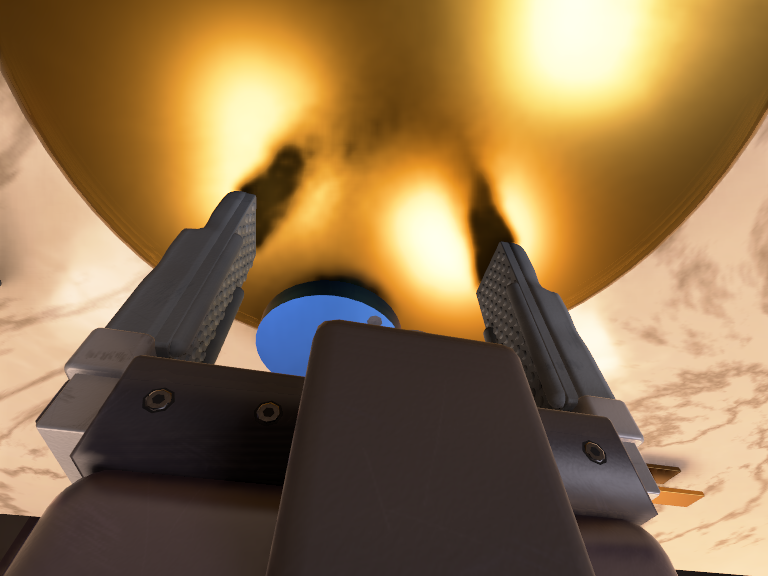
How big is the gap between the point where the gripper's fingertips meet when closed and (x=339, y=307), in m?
0.030

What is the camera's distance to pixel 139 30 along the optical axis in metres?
0.112

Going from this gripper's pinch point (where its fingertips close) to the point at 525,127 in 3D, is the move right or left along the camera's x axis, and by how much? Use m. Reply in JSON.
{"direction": "right", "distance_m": 0.050}

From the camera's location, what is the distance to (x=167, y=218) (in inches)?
5.89

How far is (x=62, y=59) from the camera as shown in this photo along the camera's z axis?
116 millimetres

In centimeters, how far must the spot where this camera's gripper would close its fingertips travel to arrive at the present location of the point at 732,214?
16.3

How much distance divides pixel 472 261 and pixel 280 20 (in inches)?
4.17

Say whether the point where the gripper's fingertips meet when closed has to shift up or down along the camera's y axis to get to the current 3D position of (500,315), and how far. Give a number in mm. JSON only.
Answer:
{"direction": "down", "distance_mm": 26}

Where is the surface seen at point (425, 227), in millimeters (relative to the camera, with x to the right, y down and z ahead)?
(16, -24, 152)

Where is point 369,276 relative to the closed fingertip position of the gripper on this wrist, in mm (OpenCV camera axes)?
(-3, 11, 10)

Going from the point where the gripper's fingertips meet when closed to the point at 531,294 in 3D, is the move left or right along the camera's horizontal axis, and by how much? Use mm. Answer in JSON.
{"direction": "right", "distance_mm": 52}

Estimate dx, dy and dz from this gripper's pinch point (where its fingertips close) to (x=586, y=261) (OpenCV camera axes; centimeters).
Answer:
(8.7, 0.5, 0.4)

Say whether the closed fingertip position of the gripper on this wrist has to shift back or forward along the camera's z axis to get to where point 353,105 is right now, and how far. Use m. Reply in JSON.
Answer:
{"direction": "back", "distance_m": 0.033}

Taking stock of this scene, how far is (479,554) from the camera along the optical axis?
3.6 centimetres

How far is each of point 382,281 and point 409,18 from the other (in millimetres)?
94

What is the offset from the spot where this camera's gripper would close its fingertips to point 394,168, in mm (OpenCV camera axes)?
(7, -26, -21)

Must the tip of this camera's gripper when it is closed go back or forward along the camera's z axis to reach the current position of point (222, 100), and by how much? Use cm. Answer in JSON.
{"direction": "back", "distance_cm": 3.4}

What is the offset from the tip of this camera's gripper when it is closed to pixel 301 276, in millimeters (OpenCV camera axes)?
(-32, 11, 10)

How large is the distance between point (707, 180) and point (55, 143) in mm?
227

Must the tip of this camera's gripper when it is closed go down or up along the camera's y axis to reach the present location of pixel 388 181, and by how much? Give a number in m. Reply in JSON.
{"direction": "up", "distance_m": 0.022}
